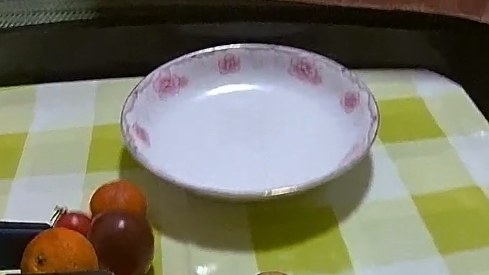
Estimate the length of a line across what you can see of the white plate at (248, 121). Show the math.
Real size: about 17.9 cm
Edges: (121, 122), (378, 122)
Size in the image = 378 - 121 = 257 px
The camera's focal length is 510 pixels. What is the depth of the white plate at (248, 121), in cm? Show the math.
Distance = focal length * real size / size in the image = 510 * 17.9 / 257 = 35.5 cm
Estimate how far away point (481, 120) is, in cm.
40.0
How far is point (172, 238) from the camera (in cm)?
30.5
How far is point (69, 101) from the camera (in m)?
0.400
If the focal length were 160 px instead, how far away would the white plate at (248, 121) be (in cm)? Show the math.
Distance = focal length * real size / size in the image = 160 * 17.9 / 257 = 11.1 cm
